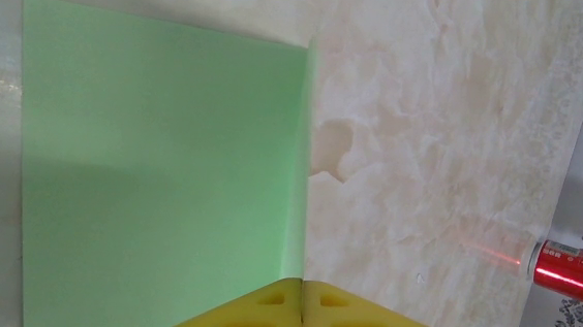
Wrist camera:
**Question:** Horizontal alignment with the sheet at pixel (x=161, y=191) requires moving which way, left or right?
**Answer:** Left

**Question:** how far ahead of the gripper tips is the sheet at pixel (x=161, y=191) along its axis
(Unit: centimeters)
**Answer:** 3.6 cm

